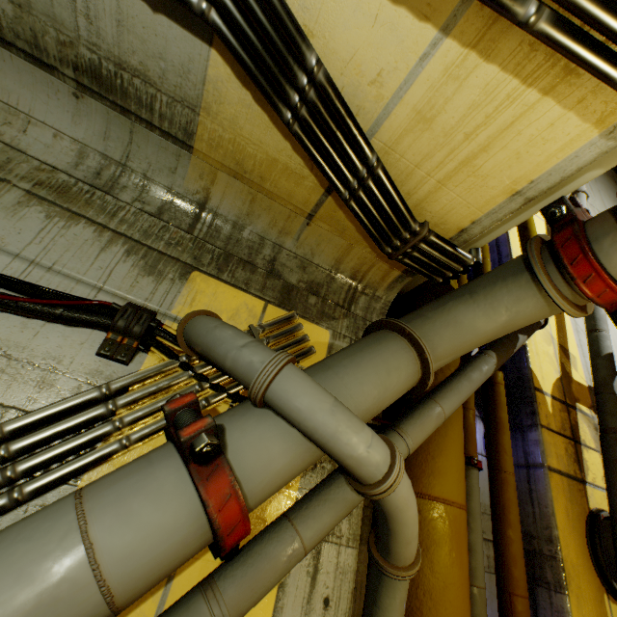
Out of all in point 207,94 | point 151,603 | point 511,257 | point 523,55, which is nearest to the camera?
point 523,55

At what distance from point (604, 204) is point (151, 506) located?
13.0 m

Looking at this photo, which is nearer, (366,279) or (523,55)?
(523,55)

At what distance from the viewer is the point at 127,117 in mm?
2268

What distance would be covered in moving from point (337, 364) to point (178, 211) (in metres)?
1.85

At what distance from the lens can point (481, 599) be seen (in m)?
2.55

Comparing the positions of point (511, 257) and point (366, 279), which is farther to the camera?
point (511, 257)

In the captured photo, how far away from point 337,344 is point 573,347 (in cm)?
442

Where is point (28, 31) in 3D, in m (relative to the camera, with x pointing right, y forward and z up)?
(-1.75, 1.92, 1.73)

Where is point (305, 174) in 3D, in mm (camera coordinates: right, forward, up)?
(-26, 2342, 1021)

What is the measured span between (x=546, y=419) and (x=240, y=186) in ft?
14.6

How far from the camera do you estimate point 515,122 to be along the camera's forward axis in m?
1.77

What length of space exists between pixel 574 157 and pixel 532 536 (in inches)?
149

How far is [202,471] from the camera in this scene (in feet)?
4.23

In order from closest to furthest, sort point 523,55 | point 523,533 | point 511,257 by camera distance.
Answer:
1. point 523,55
2. point 523,533
3. point 511,257

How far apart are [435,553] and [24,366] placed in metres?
2.96

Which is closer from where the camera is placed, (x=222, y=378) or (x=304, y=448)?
(x=304, y=448)

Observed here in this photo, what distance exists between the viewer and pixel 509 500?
3.12 metres

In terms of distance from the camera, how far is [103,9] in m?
1.74

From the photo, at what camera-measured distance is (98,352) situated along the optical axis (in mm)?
1930

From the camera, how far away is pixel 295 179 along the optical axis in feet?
7.88

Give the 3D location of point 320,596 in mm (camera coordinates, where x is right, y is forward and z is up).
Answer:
(78, 2006, -1871)

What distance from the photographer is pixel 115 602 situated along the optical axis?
112 centimetres
